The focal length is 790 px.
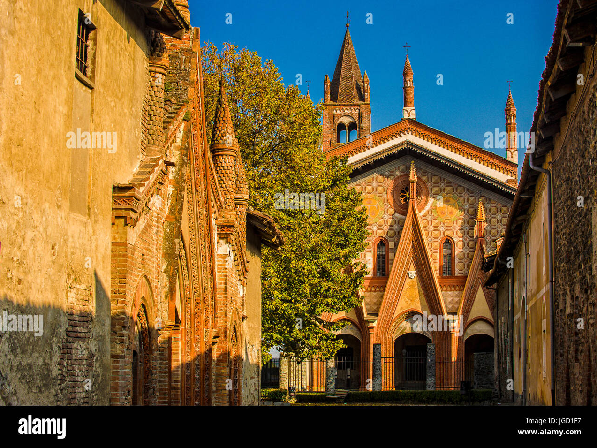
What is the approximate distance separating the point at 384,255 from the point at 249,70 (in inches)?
806

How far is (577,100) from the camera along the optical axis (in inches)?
476

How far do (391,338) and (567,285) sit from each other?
29271mm

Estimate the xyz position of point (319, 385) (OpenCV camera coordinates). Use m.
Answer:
(1.09, 8.52, 41.44)

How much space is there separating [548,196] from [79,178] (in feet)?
32.1

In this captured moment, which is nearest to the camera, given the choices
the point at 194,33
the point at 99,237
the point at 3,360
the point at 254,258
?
the point at 3,360

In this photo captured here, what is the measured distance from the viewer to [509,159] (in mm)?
45013

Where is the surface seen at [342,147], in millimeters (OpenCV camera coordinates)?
(2588, -4537, 46715)

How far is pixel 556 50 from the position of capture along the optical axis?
11.7 m

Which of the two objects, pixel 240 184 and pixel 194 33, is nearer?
pixel 194 33

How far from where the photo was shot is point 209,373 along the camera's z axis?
624 inches

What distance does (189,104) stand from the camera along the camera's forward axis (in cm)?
1349

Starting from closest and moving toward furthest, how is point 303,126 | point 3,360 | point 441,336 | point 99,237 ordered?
point 3,360 → point 99,237 → point 303,126 → point 441,336

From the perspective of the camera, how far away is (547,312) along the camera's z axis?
1677 centimetres

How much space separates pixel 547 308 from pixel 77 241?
1101cm

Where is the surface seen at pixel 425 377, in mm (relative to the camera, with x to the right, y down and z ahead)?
(6801, 8231, 42115)

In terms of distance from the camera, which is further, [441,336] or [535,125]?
[441,336]

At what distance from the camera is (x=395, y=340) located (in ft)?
145

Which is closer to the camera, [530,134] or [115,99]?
[115,99]

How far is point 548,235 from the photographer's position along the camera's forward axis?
1534cm

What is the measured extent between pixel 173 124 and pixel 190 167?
1.14 meters

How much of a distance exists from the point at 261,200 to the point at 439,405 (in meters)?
15.8

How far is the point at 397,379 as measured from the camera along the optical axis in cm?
4262
